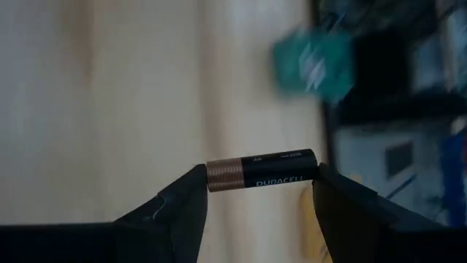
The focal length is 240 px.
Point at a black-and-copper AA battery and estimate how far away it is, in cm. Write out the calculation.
Pixel: (287, 166)
Edges: (260, 155), (264, 185)
Apparent span = sqrt((264 - 260)^2 + (185 - 155)^2) = 30 px
Actual span ≈ 1.2 cm
Depth = focal length * actual span / apparent span = 240 * 1.2 / 30 = 9.6 cm
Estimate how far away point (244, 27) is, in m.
0.328
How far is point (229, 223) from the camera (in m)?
0.290
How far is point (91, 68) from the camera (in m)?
0.202
